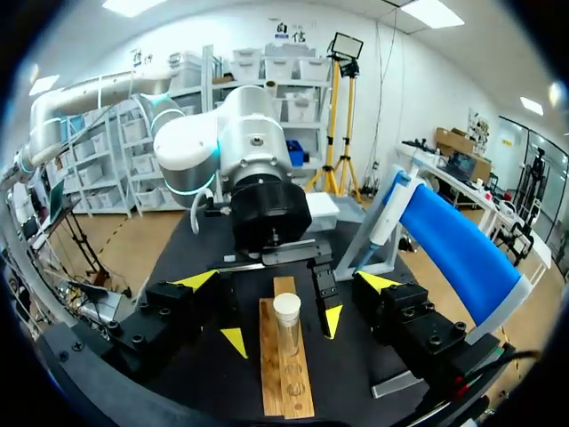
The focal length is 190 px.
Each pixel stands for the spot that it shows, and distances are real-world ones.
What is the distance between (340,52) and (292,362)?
71.91 inches

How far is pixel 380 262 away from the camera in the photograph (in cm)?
44.7

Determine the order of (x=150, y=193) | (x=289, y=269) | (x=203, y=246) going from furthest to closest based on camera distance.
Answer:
(x=150, y=193)
(x=203, y=246)
(x=289, y=269)

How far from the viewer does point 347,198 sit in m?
0.688

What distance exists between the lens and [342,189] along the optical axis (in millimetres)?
2118

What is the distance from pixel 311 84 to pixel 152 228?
2259mm

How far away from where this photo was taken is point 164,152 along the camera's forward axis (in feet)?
0.686

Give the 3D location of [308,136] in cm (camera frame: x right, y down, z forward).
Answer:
(25.1, -89.2, 222.7)

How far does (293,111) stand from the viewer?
157.0cm

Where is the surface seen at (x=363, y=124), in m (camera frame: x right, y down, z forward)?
(0.989, -1.101, 2.157)

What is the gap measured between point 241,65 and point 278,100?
54.7 centimetres

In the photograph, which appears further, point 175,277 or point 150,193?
point 150,193

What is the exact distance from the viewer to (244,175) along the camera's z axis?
0.656 ft

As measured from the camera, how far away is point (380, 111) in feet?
6.676

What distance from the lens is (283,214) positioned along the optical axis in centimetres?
13.0

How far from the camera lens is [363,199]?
2402 millimetres

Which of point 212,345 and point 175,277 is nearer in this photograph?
point 212,345

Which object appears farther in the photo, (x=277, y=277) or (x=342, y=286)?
(x=342, y=286)

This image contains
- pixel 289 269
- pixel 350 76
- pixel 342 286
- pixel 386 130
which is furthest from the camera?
pixel 386 130

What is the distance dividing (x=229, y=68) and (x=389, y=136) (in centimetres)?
229.7

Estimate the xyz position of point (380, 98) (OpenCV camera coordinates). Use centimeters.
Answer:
(123.7, -145.8, 196.5)

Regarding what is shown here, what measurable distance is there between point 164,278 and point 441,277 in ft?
6.359

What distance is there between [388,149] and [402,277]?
8.279 feet
